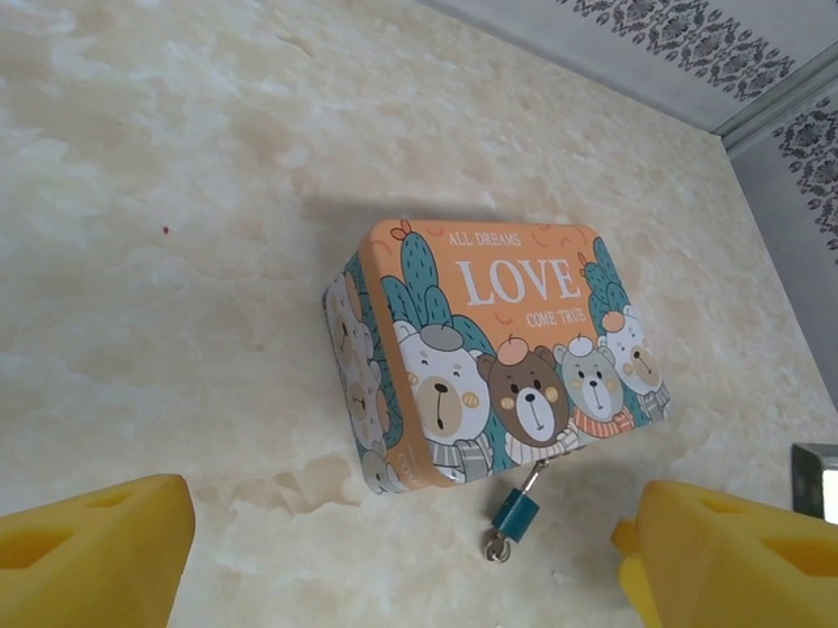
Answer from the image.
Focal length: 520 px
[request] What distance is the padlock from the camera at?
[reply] approximately 28.9 cm
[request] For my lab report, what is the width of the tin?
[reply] approximately 12.7 cm
